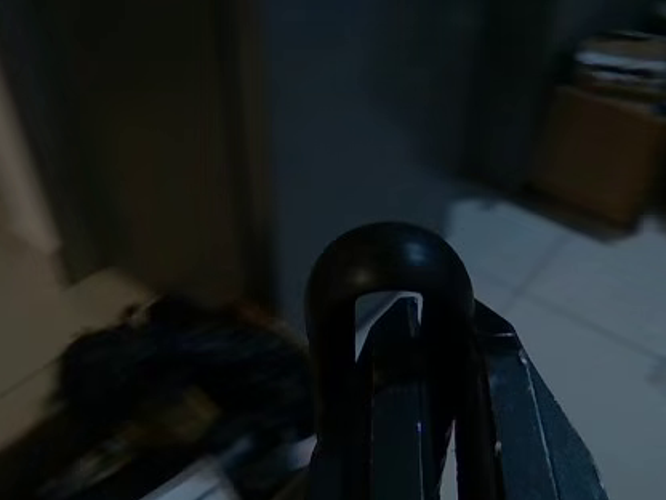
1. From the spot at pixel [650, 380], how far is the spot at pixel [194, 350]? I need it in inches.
27.9
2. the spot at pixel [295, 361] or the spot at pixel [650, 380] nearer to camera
spot at pixel [295, 361]
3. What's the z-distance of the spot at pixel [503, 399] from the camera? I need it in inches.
2.9
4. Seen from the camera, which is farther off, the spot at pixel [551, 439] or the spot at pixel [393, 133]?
spot at pixel [393, 133]
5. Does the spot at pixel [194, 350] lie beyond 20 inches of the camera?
yes
